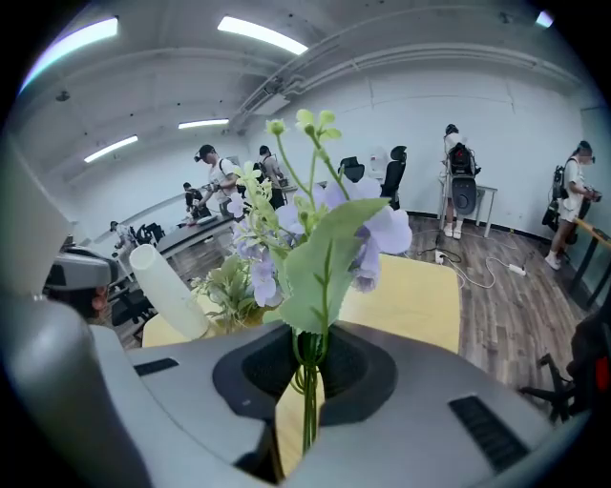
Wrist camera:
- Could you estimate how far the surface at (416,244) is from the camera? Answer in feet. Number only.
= 5.4
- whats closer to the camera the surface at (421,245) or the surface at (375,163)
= surface at (421,245)
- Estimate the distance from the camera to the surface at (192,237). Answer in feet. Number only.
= 3.5
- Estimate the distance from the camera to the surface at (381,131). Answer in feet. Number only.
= 7.2
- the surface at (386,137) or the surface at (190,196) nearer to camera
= surface at (386,137)
